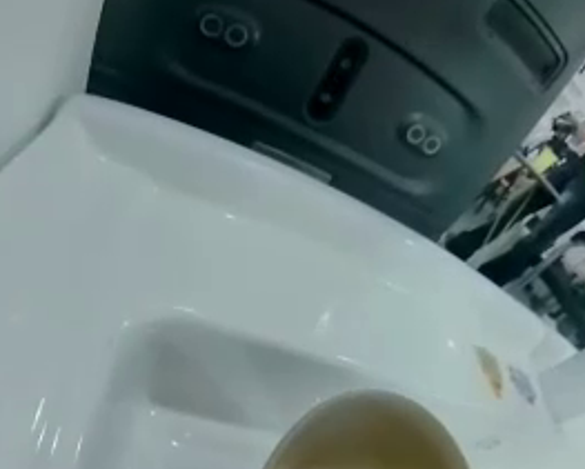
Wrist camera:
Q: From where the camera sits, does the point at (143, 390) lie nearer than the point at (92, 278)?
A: no
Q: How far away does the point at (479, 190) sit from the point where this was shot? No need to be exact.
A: 18 inches
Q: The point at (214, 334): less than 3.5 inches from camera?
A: no
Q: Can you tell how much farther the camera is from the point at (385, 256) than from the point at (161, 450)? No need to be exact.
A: 4 inches
